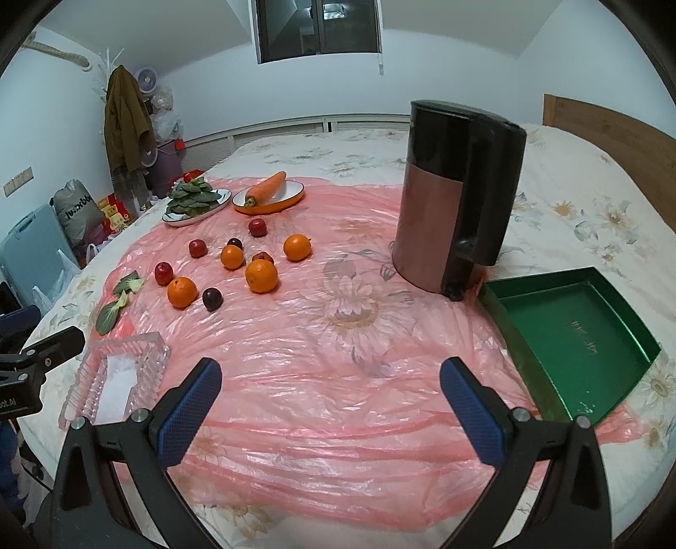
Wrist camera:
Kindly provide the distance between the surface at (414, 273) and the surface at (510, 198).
7.0 inches
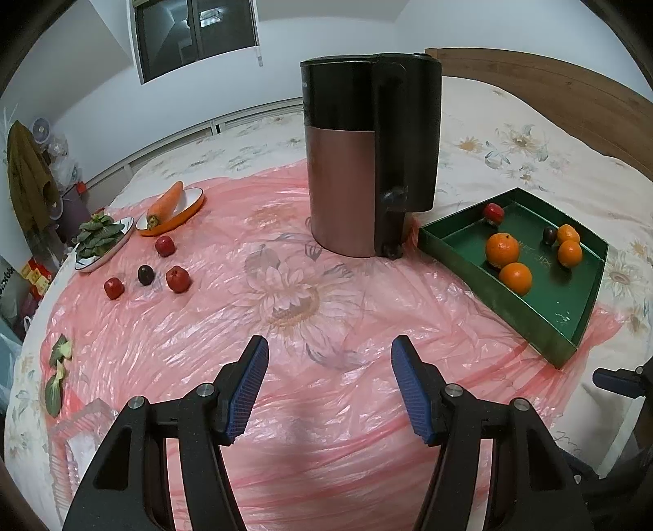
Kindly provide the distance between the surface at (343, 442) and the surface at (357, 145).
9.8 inches
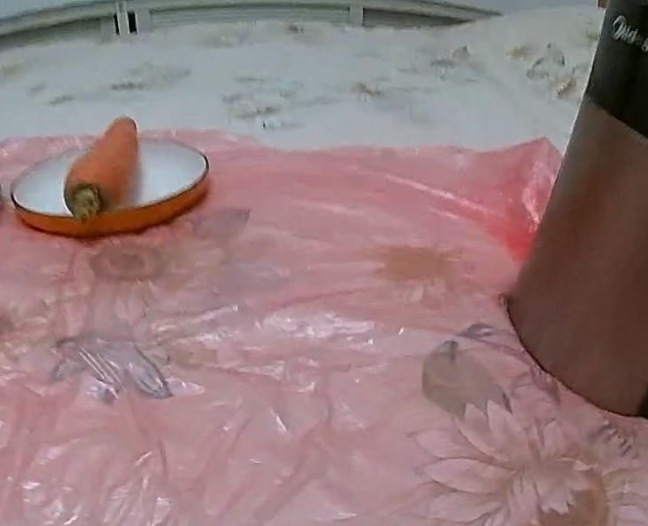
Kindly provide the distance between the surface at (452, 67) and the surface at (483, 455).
38.3 inches
